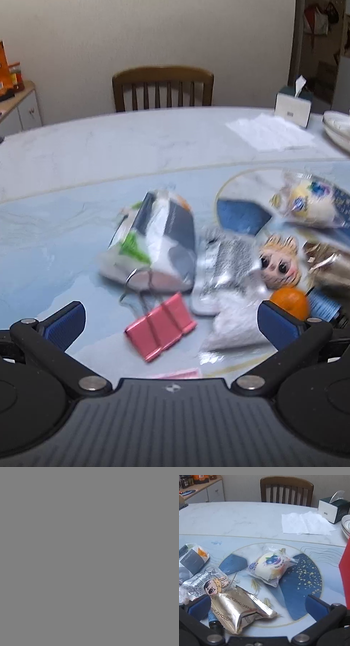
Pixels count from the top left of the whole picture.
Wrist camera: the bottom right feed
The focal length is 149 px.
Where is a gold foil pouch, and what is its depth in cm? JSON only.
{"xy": [240, 608], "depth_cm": 22.0}
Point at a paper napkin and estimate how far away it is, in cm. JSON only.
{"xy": [306, 523], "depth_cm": 50.9}
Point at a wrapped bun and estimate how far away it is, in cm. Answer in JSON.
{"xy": [272, 566], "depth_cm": 29.8}
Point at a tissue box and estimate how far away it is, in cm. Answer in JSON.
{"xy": [334, 507], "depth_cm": 47.3}
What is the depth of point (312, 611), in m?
0.112
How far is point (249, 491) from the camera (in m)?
1.255
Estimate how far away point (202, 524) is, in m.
0.537
